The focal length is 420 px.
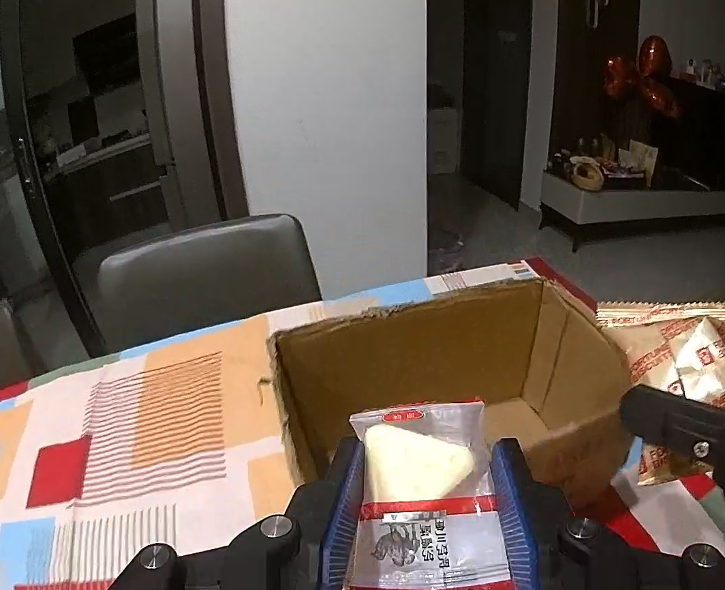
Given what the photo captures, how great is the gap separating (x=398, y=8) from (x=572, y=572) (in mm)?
1352

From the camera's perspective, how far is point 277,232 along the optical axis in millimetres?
636

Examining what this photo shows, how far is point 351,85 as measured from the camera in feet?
3.78

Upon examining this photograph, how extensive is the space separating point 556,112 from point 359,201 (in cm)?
156.6

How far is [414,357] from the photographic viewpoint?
334 mm

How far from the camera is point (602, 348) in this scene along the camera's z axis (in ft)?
0.89

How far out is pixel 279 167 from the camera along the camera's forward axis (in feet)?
4.04

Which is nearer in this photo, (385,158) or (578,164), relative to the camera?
(385,158)

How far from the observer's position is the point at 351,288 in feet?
4.98

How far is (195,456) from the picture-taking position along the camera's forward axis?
15.30 inches

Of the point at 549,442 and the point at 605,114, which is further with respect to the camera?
the point at 605,114

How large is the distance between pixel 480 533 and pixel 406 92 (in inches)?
51.56

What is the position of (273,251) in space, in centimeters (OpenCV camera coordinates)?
(-13.7, -6.8, 63.5)

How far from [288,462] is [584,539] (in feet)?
0.54

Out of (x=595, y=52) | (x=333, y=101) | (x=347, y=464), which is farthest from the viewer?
(x=595, y=52)

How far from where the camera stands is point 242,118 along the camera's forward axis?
1.12m

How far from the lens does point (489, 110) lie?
2845mm

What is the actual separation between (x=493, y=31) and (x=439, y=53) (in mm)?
640

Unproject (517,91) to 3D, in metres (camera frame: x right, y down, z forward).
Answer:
(0.967, -1.391, 2.427)

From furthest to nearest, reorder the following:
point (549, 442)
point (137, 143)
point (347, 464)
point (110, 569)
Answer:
1. point (137, 143)
2. point (110, 569)
3. point (549, 442)
4. point (347, 464)

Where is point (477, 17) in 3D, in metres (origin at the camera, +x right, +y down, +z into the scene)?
(0.770, -2.172, 2.635)

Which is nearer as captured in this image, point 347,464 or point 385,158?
point 347,464

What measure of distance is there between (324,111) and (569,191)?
154.7cm
